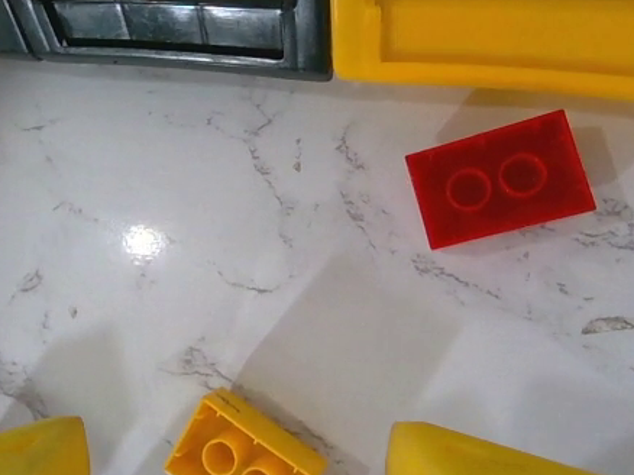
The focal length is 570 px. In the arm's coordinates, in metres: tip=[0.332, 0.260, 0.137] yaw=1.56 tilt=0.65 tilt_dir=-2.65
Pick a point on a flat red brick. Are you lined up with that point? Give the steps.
Flat red brick: at (500, 178)
Where the gripper would land, going straight down: (354, 368)
Gap right in the image: about 0.049 m
Gap up in the image: about 0.063 m
Image right, in the arm's axes = (cos(yaw), sin(yaw)) = (cos(1.56), sin(1.56)) = (0.011, 1.000)
Image up, in the arm's axes = (-sin(yaw), cos(yaw)) = (-1.000, 0.011)
Move = gap right * image right + gap up * image up = 0.049 * (0.011, 1.000) + 0.063 * (-1.000, 0.011) = (-0.062, 0.050) m
Goal = tip + move = (0.332, 0.260) + (-0.062, 0.050) = (0.270, 0.310) m
Length of the move = sqrt((-0.062)^2 + 0.050^2) = 0.080 m
Lined up (within 0.02 m)? 0.080 >= 0.02, so no
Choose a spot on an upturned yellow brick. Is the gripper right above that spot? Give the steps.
Upturned yellow brick: at (246, 468)
Where the gripper would land, going straight down: (354, 368)
Gap right in the image: about -0.036 m
Gap up in the image: about -0.033 m
Image right, in the arm's axes = (cos(yaw), sin(yaw)) = (cos(1.56), sin(1.56)) = (0.011, 1.000)
Image up, in the arm's axes = (-sin(yaw), cos(yaw)) = (-1.000, 0.011)
Move = gap right * image right + gap up * image up = -0.036 * (0.011, 1.000) + (-0.033) * (-1.000, 0.011) = (0.033, -0.036) m
Goal = tip + move = (0.332, 0.260) + (0.033, -0.036) = (0.365, 0.224) m
Length of the move = sqrt(0.033^2 + (-0.036)^2) = 0.049 m
Lined up (within 0.02 m)? 0.049 >= 0.02, so no
